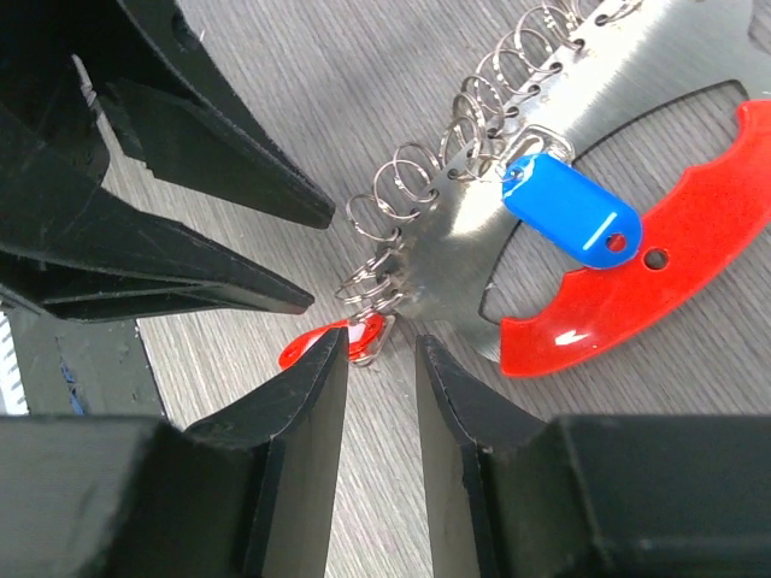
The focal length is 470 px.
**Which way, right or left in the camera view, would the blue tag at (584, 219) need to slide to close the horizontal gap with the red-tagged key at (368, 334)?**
Left.

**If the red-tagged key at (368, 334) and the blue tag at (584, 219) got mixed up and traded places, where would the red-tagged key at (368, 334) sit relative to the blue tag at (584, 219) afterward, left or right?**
Right.

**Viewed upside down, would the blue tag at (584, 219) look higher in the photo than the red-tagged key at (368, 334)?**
No.

